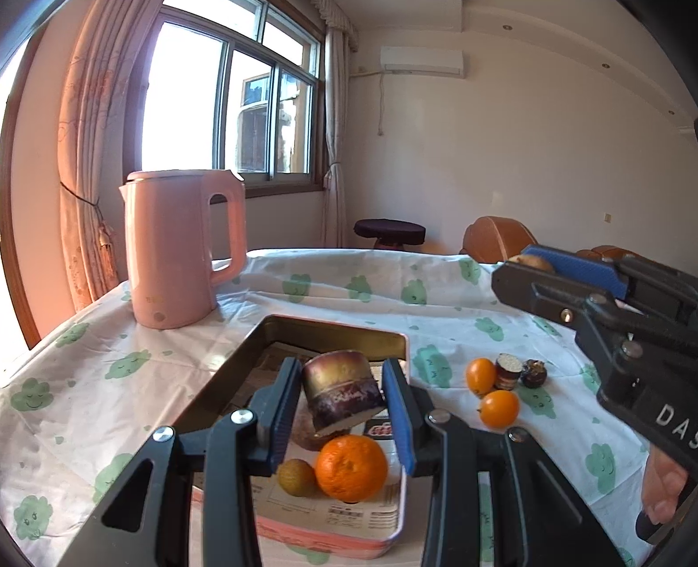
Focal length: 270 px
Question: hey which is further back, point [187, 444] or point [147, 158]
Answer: That's point [147, 158].

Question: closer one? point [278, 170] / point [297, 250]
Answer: Point [297, 250], I think.

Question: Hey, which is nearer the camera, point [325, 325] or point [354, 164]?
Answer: It's point [325, 325].

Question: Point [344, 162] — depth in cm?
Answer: That's 247.2 cm.

